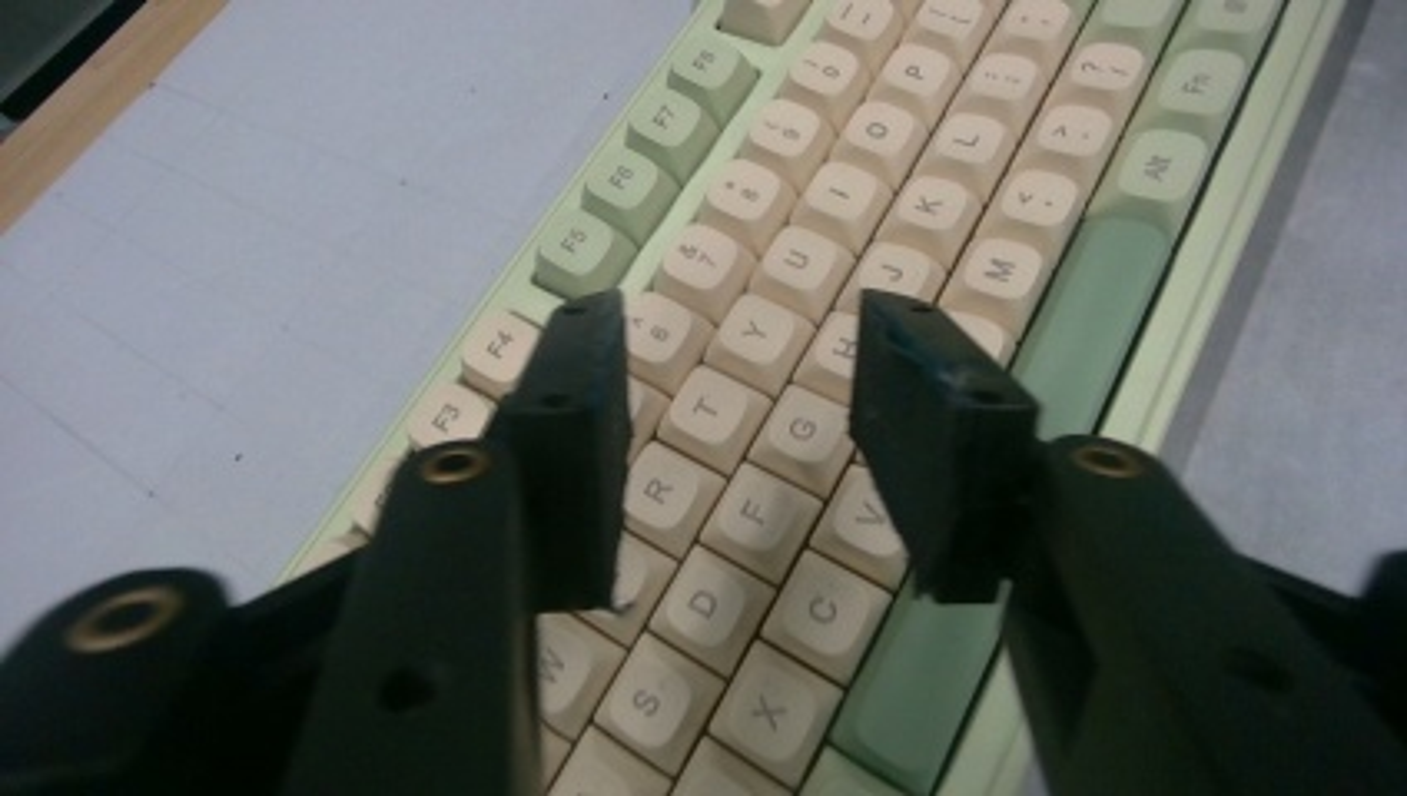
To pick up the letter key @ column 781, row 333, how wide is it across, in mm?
16
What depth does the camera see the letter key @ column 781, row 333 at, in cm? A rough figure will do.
15
